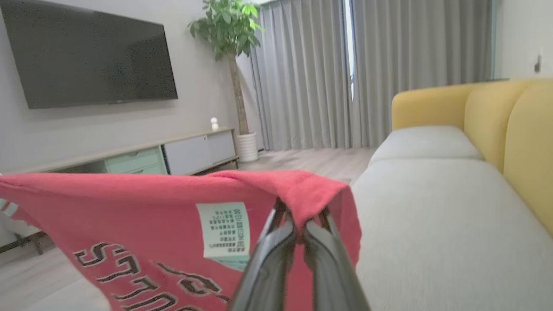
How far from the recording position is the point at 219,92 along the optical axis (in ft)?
11.266

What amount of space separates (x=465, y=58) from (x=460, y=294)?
3182mm

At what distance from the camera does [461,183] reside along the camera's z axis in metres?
0.805

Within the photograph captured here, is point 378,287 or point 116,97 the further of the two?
point 116,97

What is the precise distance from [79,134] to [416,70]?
3334 mm

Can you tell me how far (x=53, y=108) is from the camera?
197.1 cm

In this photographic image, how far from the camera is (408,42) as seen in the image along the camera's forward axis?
2.953 metres

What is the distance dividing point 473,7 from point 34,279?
13.567 ft

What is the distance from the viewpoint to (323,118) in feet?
11.988

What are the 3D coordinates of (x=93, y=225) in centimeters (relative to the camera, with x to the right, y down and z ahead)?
(-11.7, 4.5, 17.3)

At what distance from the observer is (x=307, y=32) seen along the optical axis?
3540 millimetres

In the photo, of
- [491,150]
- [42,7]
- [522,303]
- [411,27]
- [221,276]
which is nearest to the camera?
[221,276]

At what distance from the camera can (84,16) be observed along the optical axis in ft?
7.001

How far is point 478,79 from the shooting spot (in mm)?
2681

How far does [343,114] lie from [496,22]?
5.932 feet

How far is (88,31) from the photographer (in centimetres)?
214.7

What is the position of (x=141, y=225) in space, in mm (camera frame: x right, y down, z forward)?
(-81, 43, 161)

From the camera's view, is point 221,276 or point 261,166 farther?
point 261,166

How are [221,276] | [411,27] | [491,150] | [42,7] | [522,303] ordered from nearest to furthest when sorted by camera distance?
[221,276], [522,303], [491,150], [42,7], [411,27]

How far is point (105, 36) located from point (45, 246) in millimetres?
1634

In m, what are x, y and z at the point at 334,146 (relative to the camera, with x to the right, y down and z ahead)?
(0.809, -0.118, 3.656)

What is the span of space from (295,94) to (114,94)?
2235mm

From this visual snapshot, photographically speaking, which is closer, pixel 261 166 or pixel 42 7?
pixel 42 7
